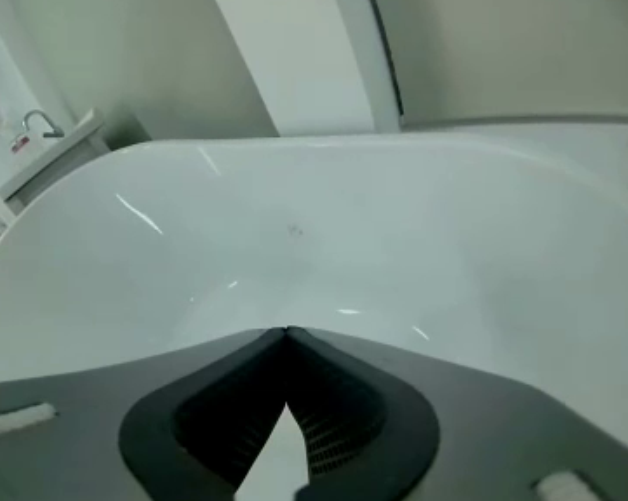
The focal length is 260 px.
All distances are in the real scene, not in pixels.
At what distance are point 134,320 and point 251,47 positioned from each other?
888 mm

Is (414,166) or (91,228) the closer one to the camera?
(414,166)

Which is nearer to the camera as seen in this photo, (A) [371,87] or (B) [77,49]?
(A) [371,87]

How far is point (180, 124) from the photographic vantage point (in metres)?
0.819

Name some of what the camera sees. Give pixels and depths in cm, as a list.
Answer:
- tub (515, 251): 36.3 cm

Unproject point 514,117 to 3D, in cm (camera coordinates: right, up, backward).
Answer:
(43.3, 25.7, -44.0)

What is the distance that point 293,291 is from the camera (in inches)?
29.54

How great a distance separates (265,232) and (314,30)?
486 millimetres

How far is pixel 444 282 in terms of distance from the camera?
511mm

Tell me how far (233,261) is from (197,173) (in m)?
0.297

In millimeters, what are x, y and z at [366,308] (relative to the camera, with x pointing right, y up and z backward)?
(127, -144, -651)

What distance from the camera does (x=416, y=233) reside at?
18.61 inches

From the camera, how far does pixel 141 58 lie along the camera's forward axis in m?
0.624

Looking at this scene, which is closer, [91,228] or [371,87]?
[371,87]

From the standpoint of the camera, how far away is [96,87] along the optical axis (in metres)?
0.826

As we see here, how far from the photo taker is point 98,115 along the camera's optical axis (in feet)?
2.494

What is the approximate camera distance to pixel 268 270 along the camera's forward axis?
0.772 metres

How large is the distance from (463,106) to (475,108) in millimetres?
27
